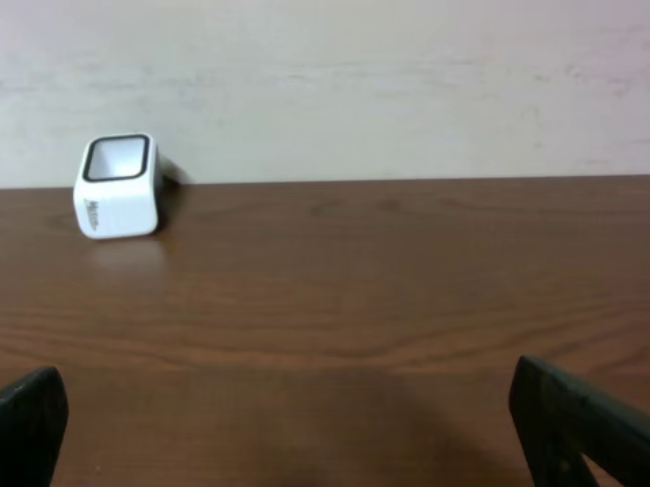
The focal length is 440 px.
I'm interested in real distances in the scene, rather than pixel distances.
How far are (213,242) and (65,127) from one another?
299 mm

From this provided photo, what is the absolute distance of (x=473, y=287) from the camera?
0.409 meters

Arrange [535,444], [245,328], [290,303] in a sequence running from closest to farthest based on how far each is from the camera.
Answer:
[535,444]
[245,328]
[290,303]

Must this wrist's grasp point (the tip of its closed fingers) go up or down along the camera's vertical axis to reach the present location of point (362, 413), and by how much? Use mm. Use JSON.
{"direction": "down", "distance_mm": 77}

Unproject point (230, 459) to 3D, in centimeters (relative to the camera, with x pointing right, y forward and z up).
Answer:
(-5.7, 25.9, -13.0)

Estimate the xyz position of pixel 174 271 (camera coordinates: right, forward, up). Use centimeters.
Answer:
(-15.1, 42.8, -2.8)

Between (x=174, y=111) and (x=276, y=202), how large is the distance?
0.183 m

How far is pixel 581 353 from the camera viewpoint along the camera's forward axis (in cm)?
34.0

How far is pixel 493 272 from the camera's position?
1.412ft

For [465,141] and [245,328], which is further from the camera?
[465,141]

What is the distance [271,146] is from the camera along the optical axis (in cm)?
59.1

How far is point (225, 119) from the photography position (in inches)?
22.43

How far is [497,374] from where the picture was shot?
32.3 cm

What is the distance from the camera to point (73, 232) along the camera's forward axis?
496mm

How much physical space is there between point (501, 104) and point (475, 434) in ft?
1.431

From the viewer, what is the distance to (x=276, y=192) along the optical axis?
1.926ft

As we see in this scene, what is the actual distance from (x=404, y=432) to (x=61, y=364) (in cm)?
25.6

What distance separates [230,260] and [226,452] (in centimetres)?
21.6

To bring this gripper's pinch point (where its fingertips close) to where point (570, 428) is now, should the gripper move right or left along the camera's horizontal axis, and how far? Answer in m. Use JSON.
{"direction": "right", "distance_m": 0.054}

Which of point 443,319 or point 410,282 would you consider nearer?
point 443,319

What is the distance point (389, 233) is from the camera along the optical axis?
493 mm

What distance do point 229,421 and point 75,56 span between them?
49.7 centimetres

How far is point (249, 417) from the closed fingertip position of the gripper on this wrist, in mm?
210

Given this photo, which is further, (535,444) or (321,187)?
(321,187)

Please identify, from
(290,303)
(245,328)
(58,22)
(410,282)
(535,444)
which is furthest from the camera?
(58,22)

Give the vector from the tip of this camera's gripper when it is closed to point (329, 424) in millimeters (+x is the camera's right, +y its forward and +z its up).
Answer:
(12, 189, -81)

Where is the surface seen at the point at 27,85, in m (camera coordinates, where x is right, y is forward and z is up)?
(-0.392, 0.540, 0.209)
